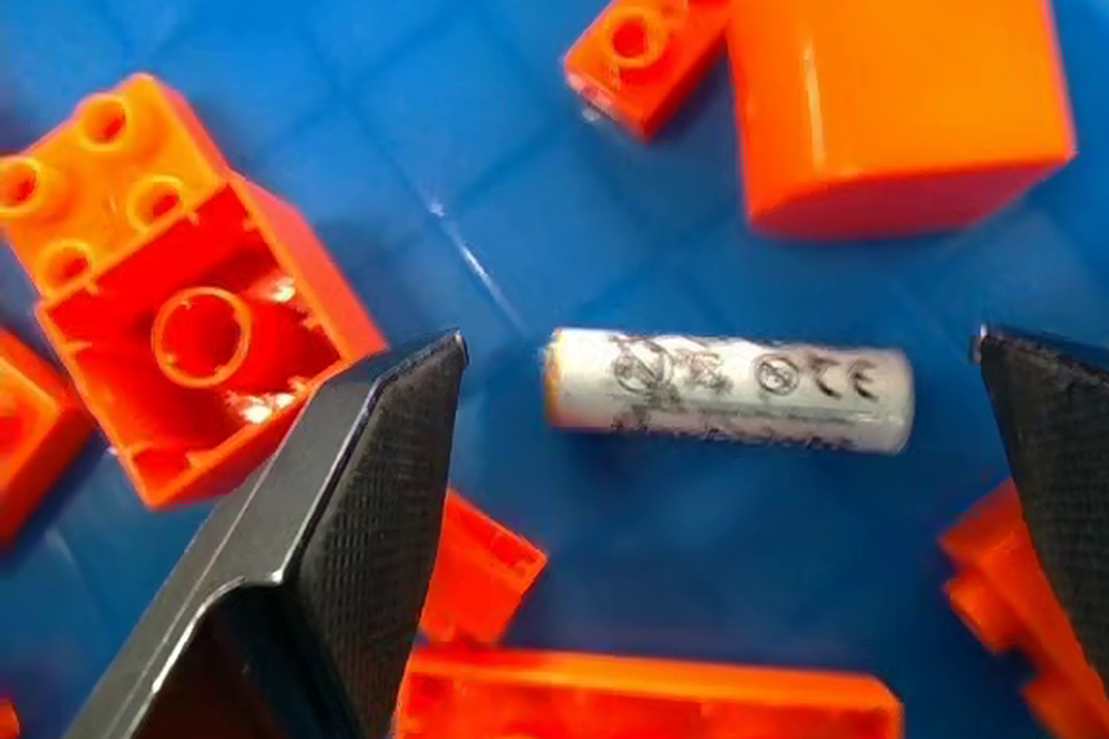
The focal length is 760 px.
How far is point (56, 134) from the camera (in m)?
0.111
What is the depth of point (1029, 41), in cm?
8.4
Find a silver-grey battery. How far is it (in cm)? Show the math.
Position in the image: (730, 391)
Opposite edges: (547, 379), (912, 403)
Span in pixels = sqrt((912 - 547)**2 + (403 - 379)**2) = 366 px
Real span ~ 4.8 cm
Depth = focal length * real span / span in pixels = 760 * 4.8 / 366 = 10.0 cm
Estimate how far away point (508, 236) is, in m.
0.117
